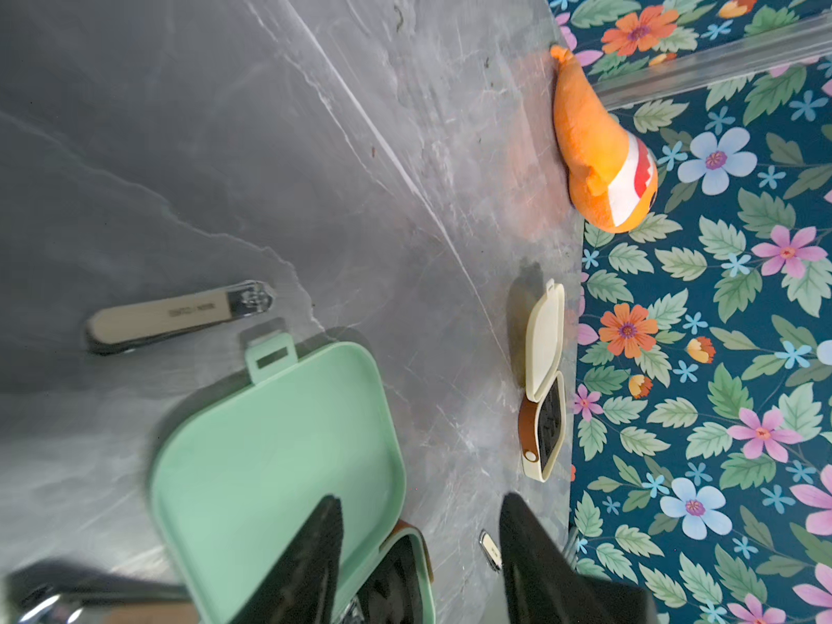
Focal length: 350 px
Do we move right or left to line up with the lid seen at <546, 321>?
From the hand's current position, the lid seen at <546, 321> is to the right.
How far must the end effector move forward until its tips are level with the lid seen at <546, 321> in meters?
In the gripper's forward direction, the gap from the tips to the lid seen at <546, 321> measures 0.262 meters.
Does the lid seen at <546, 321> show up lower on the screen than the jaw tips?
No.
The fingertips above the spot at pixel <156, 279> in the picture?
No.
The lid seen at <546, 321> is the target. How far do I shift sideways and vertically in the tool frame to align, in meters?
Aligning the claw with the lid seen at <546, 321> in the gripper's own frame takes 0.125 meters right and 0.084 meters down.
